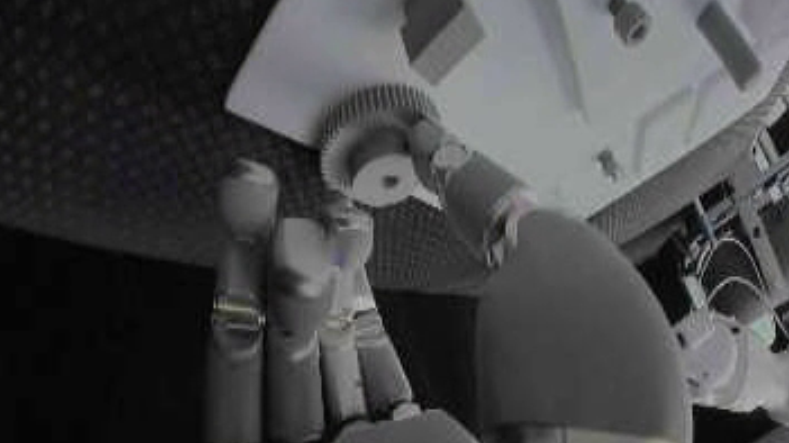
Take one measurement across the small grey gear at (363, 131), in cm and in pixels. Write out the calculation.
Actual span ≈ 5.0 cm
Edges: (321, 170), (412, 87)
Apparent span = sqrt((412 - 321)^2 + (170 - 87)^2) = 123 px
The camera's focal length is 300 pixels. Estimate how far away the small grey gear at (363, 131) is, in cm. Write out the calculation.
Depth = focal length * actual span / apparent span = 300 * 5.0 / 123 = 12.2 cm
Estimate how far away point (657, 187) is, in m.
0.37
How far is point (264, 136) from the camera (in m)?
0.12
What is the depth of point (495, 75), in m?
0.13
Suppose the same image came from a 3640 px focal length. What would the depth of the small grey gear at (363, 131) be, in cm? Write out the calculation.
Depth = focal length * actual span / apparent span = 3640 * 5.0 / 123 = 148.0 cm
